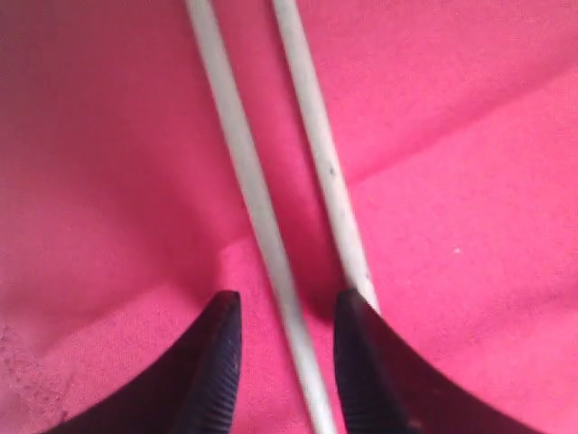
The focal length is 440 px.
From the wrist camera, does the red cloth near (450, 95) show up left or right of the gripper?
Right.
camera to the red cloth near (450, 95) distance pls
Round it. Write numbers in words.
Four inches.
